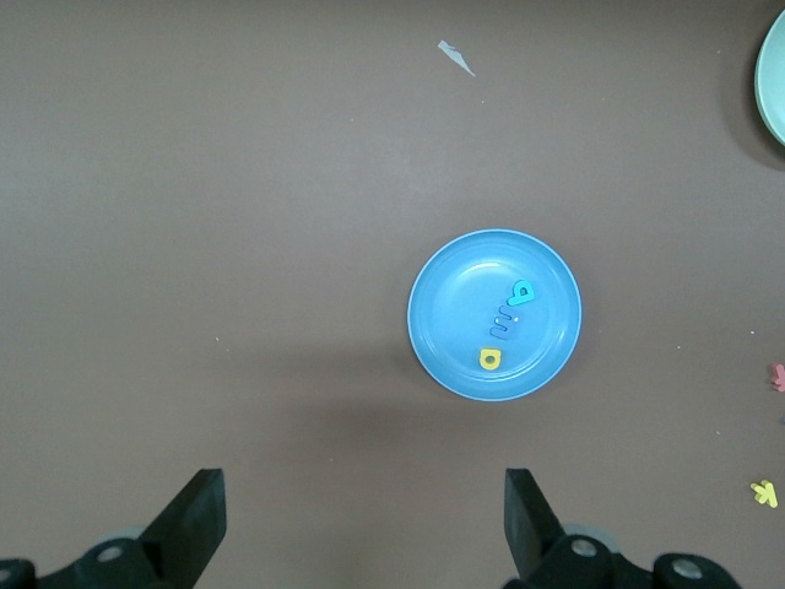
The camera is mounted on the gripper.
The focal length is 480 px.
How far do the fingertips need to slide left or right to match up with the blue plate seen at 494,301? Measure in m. The left/right displacement of the blue plate seen at 494,301 relative to the tool tip is 0.124 meters right.
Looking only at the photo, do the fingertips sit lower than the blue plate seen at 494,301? Yes.
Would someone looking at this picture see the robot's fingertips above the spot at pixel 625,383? No.
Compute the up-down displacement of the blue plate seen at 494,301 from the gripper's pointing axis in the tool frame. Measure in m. In the gripper's frame, the blue plate seen at 494,301 sits relative to its pointing line, up or down, at 0.026 meters up.
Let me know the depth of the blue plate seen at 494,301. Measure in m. The blue plate seen at 494,301 sits 0.553 meters from the camera.
